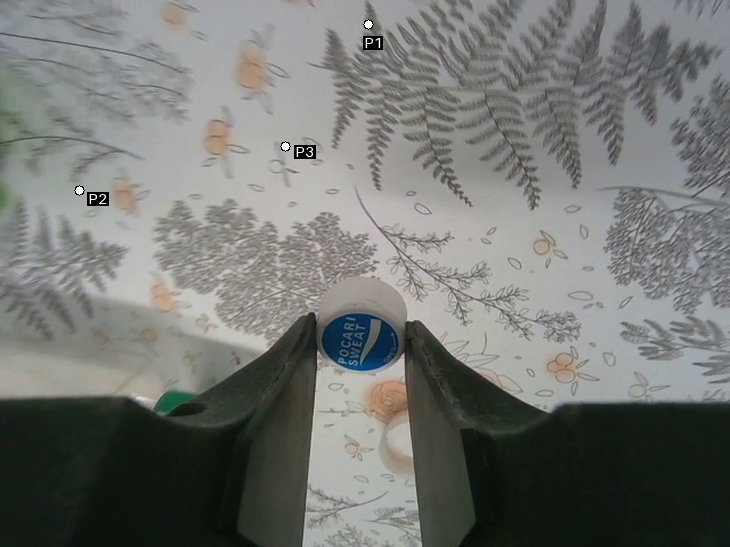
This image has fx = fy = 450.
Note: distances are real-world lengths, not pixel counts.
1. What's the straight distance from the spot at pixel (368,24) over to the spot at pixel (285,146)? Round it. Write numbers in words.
six centimetres
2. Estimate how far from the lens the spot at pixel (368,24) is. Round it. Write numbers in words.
nineteen centimetres
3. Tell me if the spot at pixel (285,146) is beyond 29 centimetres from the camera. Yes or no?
no
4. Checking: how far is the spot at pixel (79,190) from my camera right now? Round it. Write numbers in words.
twenty-four centimetres
